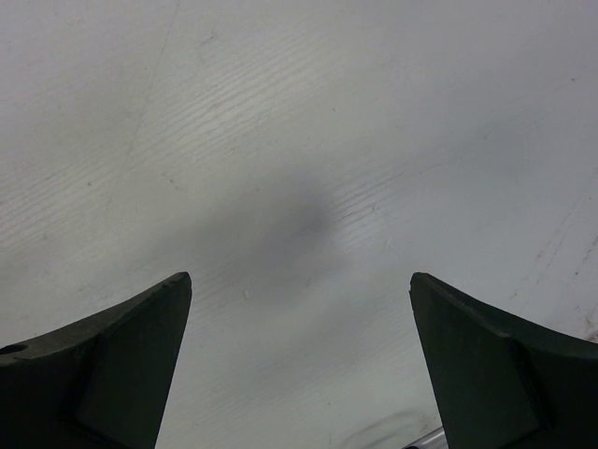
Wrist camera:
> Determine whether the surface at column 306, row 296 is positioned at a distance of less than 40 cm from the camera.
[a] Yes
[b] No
a
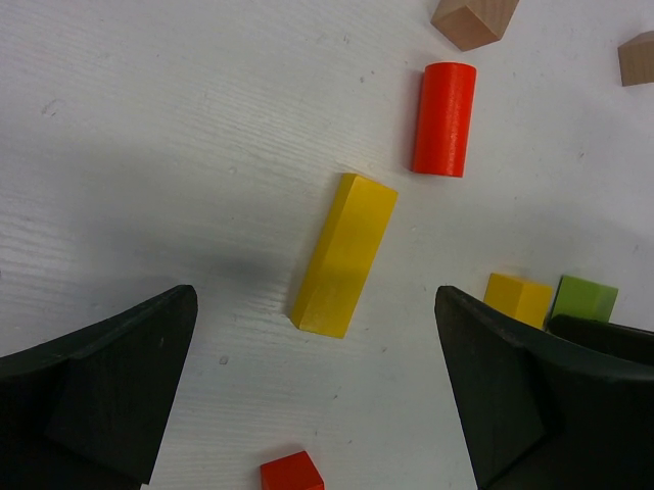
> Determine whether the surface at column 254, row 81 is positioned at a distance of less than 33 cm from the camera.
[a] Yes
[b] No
a
